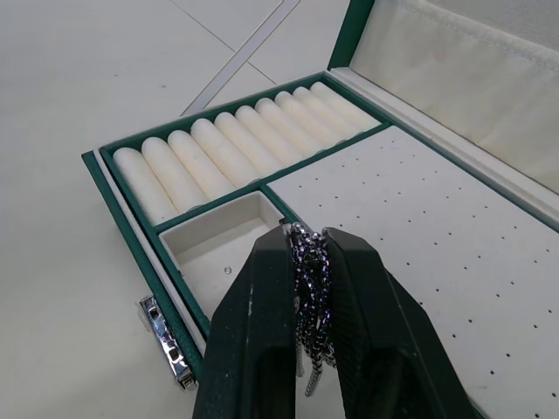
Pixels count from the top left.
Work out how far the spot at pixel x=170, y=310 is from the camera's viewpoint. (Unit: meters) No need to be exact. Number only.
0.12
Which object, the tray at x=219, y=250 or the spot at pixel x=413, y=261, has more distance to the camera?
tray at x=219, y=250
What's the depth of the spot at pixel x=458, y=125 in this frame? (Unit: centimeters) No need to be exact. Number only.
20
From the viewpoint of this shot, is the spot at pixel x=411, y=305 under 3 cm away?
No
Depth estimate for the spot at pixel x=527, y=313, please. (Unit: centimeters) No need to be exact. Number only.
12
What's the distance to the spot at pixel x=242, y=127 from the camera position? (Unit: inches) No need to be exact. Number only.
7
